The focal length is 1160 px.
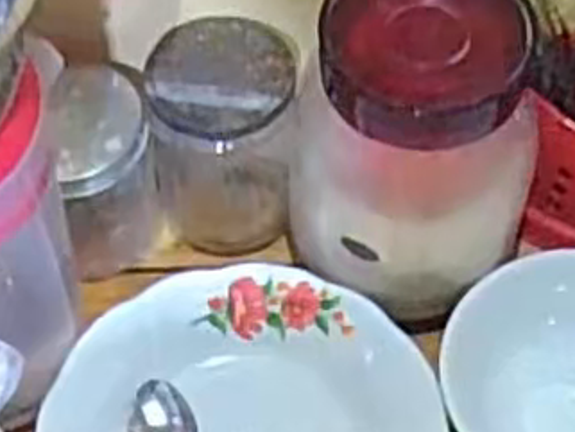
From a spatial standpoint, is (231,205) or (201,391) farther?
(231,205)

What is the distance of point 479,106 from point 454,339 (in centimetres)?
13.3

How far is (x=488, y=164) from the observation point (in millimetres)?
620

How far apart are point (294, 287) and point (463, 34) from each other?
175 mm

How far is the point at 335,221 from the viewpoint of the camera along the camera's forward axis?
624mm

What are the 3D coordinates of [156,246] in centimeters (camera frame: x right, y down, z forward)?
(-8.2, 1.9, 72.2)

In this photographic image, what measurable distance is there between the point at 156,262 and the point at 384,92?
0.224 m

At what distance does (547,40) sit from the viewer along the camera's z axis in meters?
0.658

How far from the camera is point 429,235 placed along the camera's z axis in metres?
0.624

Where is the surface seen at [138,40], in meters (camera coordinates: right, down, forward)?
(-0.086, -0.102, 0.672)

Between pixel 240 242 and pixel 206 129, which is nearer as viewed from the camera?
pixel 206 129

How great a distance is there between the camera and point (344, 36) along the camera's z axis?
56.1 cm

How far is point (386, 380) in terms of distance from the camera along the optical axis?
2.036ft

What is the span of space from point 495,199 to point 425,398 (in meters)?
0.115

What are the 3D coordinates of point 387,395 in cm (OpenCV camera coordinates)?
(5.3, 9.5, 61.6)

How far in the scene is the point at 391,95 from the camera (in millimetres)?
564

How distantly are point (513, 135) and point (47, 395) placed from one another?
28.3 cm

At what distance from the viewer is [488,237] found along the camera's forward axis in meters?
0.642

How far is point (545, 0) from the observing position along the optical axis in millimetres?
643

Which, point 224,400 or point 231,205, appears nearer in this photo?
point 224,400

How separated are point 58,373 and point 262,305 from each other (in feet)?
0.393
